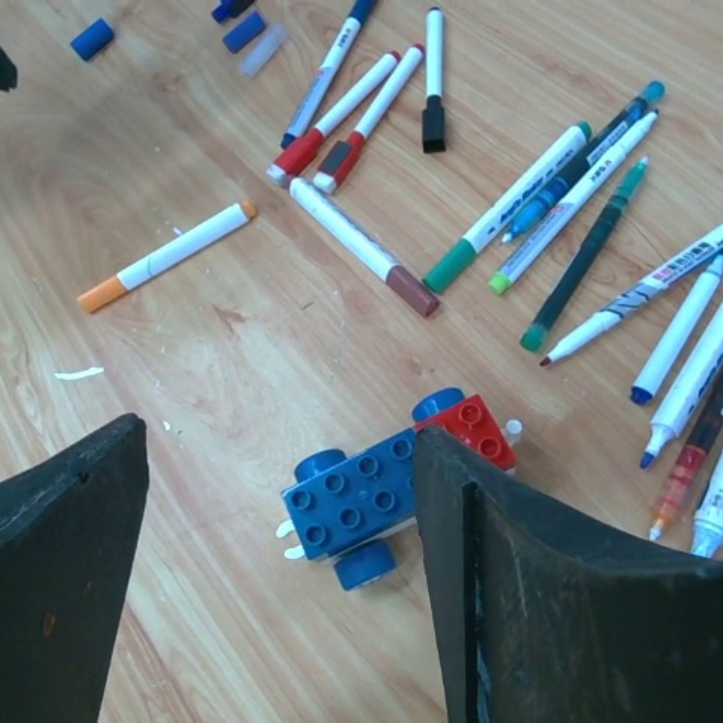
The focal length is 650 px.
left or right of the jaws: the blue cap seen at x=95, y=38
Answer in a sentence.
From the hand's current position, the blue cap seen at x=95, y=38 is to the left.
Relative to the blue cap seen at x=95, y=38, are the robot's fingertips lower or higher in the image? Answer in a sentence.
The robot's fingertips are lower in the image.
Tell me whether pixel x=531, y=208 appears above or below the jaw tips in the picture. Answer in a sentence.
Pixel x=531, y=208 appears above the jaw tips in the picture.
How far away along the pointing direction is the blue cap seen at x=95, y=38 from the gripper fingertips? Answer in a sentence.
The remaining forward travel before the fingers are even with the blue cap seen at x=95, y=38 is 16.0 in.
